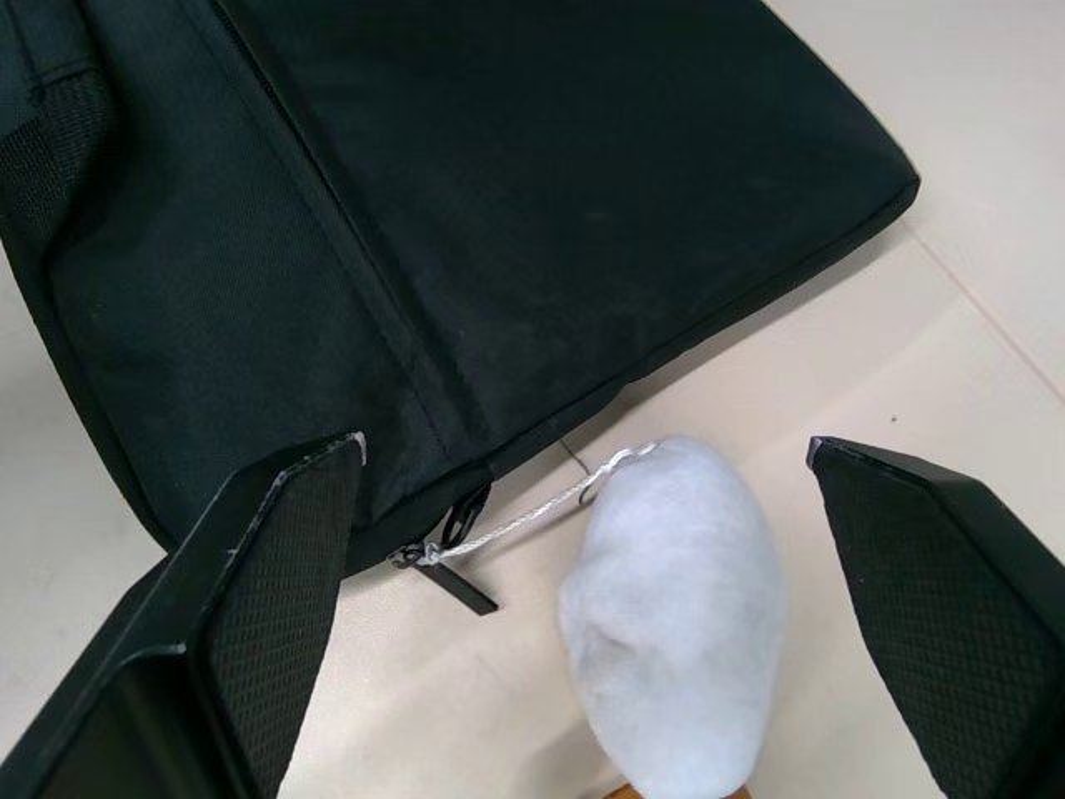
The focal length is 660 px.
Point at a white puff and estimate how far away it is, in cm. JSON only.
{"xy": [674, 618], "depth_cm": 15.5}
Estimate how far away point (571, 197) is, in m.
0.208
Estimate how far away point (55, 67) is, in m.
0.185
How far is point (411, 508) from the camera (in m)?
0.172
